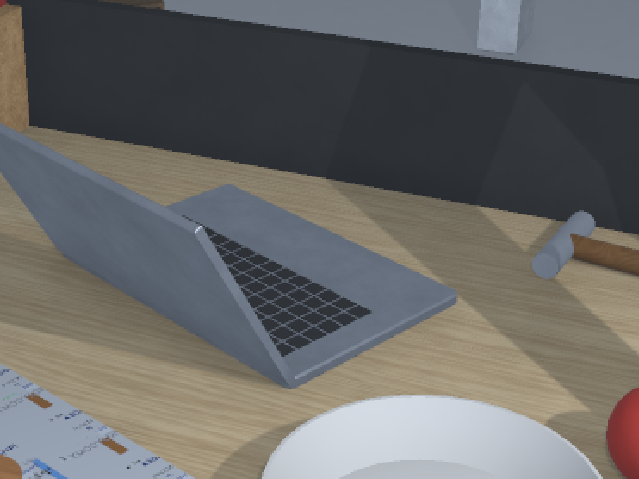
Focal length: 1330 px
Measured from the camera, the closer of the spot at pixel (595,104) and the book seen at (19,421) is the book seen at (19,421).
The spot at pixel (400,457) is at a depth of 101.4cm.
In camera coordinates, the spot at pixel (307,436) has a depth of 97.9cm.
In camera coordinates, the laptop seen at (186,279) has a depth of 106.1cm.
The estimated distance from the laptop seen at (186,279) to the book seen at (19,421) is 16.8cm.
